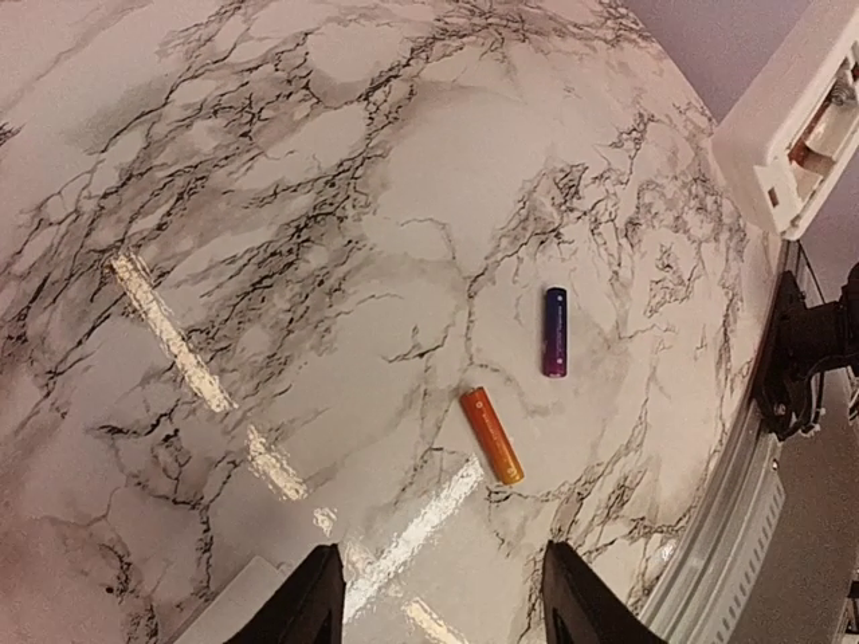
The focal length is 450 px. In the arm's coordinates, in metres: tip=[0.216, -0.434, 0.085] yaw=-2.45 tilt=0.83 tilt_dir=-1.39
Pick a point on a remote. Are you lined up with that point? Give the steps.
Remote: at (805, 121)
Where the gripper would land, going straight down: (351, 526)
Gap right in the image: about 0.061 m
Gap up in the image: about 0.095 m
Image right, in the arm's axes = (cos(yaw), sin(yaw)) = (cos(-2.45), sin(-2.45)) = (-0.770, -0.638)
Image up, in the arm's axes = (-sin(yaw), cos(yaw)) = (0.638, -0.770)
Move = gap right * image right + gap up * image up = 0.061 * (-0.770, -0.638) + 0.095 * (0.638, -0.770) = (0.014, -0.112) m
New position = tip + move = (0.216, -0.434) + (0.014, -0.112) = (0.230, -0.546) m
Distance to move = sqrt(0.014^2 + (-0.112)^2) = 0.113 m
Lined up (within 0.02 m)? 0.113 >= 0.02, so no
